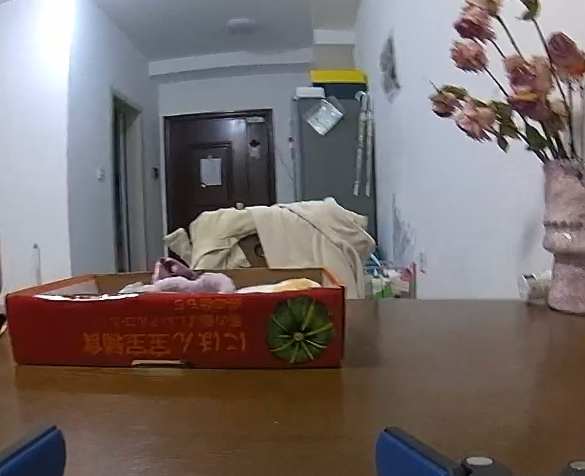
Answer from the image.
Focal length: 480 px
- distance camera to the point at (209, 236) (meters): 1.38
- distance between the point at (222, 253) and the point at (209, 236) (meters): 0.07
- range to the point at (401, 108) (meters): 2.33
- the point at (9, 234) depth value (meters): 2.82
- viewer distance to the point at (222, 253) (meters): 1.35
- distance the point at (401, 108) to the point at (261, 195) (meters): 2.88
